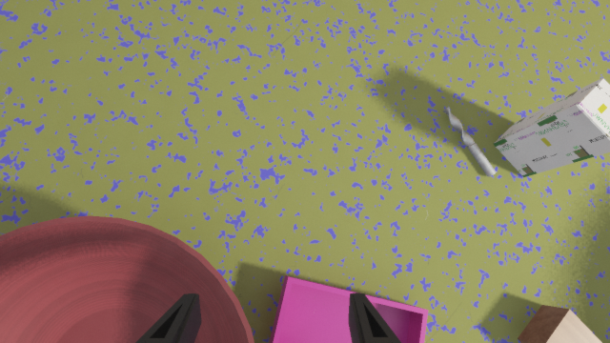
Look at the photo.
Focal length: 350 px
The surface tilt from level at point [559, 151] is 90°.
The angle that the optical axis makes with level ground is 74°.
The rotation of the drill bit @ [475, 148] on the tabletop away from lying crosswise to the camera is 58°.
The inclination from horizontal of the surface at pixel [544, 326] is 90°.
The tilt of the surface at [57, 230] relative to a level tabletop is 72°.
